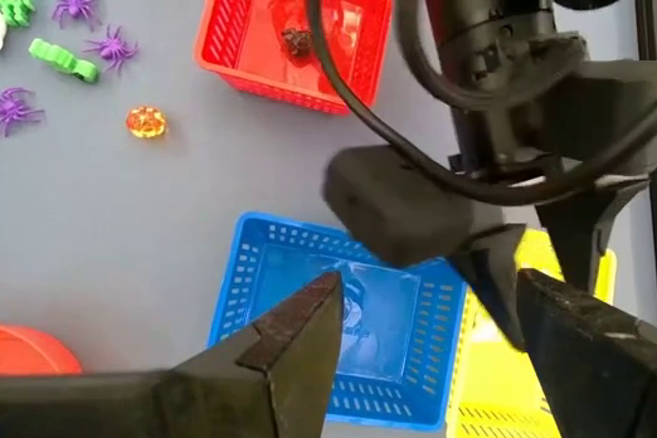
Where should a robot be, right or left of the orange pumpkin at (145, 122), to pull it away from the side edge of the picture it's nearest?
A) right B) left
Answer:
A
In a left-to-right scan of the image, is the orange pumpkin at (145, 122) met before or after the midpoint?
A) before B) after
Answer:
A
